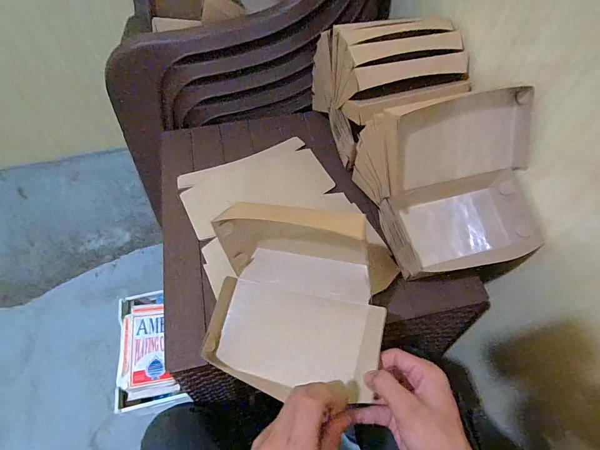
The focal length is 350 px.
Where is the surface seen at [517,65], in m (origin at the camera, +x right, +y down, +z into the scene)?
(0.279, -0.205, 0.451)

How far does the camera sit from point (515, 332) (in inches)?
22.09

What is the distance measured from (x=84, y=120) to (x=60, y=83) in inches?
5.82

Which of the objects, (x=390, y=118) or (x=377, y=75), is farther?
(x=377, y=75)

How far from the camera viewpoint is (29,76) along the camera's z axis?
4.207ft

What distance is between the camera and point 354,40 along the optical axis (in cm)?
51.3

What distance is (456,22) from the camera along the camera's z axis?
53.8 cm

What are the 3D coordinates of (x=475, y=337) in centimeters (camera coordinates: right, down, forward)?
(32.8, 21.0, 65.4)

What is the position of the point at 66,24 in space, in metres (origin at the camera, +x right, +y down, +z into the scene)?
(-0.775, -0.667, 1.164)

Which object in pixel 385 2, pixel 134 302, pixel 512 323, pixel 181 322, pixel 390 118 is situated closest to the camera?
pixel 390 118

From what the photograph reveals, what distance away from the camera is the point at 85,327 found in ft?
3.442

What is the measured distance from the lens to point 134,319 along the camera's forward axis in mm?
954

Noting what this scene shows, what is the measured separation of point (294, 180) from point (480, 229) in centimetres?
30.3

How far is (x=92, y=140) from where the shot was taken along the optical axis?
4.749 ft

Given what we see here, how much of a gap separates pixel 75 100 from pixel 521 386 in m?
1.633

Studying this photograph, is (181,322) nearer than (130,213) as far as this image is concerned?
Yes

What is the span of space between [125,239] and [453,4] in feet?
3.875

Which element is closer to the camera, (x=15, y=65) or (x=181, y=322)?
(x=181, y=322)

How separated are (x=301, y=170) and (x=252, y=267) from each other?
0.723 feet

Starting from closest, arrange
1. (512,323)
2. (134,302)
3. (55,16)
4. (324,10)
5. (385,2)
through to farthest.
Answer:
(512,323)
(324,10)
(385,2)
(134,302)
(55,16)

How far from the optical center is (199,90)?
0.686 meters

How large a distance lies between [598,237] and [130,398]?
0.987 meters

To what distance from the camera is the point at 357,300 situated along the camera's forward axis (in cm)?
42.8
